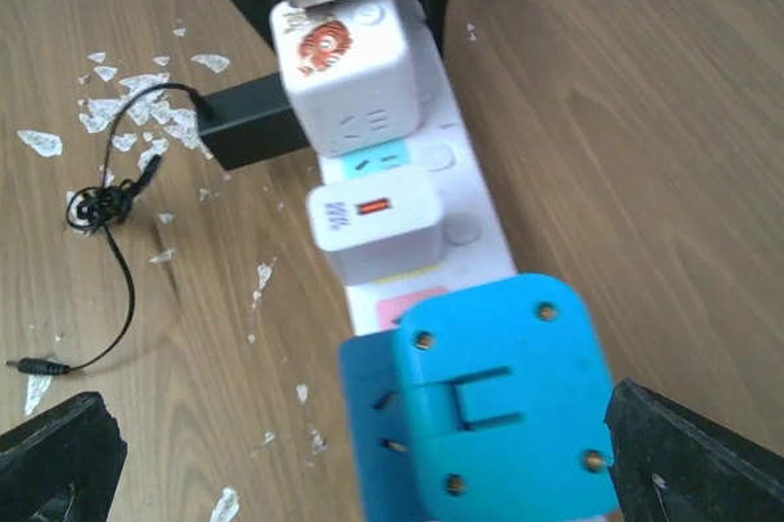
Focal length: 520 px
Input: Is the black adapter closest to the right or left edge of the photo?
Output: Left
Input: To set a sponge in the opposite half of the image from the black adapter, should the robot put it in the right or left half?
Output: Right
